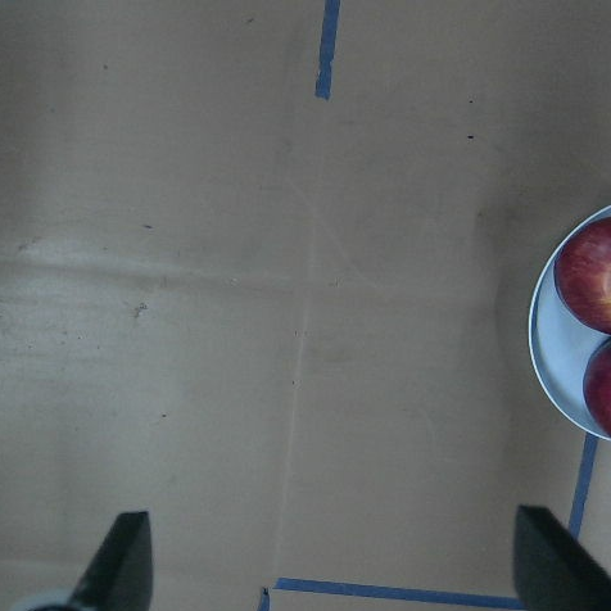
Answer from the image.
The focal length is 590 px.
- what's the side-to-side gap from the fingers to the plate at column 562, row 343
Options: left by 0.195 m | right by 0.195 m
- right by 0.195 m
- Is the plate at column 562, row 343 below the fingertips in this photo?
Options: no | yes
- no
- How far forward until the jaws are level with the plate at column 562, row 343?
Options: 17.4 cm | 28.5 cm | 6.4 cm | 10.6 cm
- 28.5 cm
